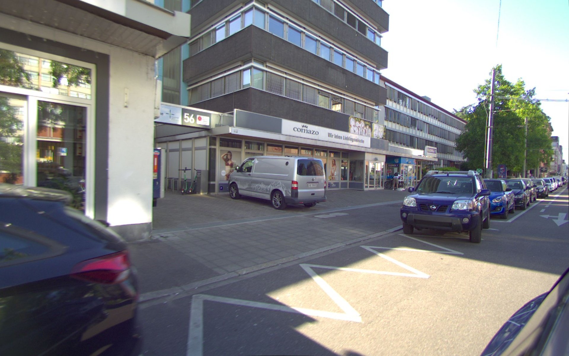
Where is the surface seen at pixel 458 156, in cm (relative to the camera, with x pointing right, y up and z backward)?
(4495, 433, -7423)

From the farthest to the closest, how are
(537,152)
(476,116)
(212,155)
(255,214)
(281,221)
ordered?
(537,152)
(476,116)
(212,155)
(255,214)
(281,221)

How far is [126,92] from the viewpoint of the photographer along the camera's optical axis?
563 cm

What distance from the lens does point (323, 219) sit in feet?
30.1

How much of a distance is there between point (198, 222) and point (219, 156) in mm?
6740

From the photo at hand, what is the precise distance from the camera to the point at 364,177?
843 inches

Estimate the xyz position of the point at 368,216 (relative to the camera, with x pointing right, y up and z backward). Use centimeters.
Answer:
(295, -135, -990)

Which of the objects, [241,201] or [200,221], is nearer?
[200,221]

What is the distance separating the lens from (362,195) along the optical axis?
57.4ft

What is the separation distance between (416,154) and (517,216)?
1694 cm

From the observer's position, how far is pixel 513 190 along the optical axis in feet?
40.5

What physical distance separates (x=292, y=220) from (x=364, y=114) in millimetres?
16730

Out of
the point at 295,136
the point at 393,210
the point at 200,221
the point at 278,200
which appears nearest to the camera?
the point at 200,221

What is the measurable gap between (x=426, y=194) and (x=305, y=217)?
3.55m

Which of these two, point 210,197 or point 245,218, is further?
point 210,197

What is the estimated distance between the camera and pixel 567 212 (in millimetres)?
12356

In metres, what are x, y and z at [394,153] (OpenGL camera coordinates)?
(9.37, 1.69, -24.15)

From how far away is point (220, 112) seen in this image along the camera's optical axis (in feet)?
46.5

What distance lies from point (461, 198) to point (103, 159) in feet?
24.9

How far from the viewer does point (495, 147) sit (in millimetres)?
34601

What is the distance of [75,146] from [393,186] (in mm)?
25253

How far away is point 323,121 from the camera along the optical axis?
18719mm

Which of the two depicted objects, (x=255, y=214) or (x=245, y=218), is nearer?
(x=245, y=218)
